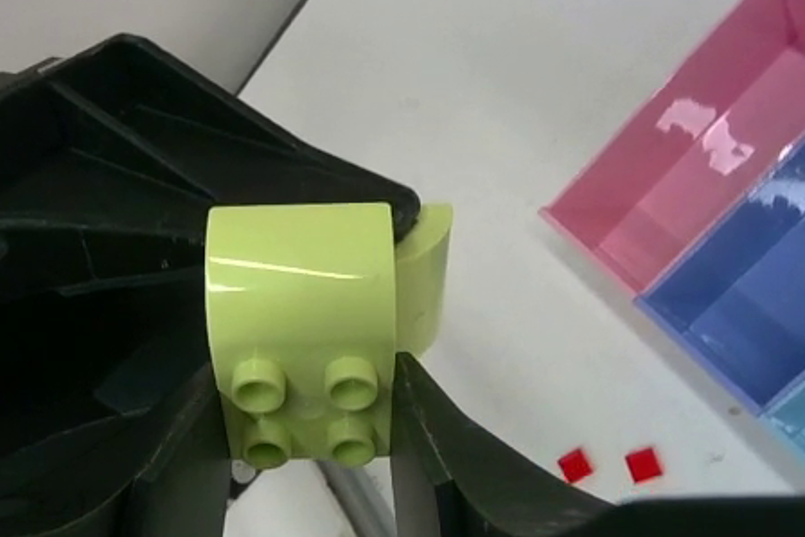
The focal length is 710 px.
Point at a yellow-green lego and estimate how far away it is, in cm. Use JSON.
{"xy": [299, 302], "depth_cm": 11.9}
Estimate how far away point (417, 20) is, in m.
0.59
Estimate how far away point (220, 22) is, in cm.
76.9
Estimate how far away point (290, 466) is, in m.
0.55
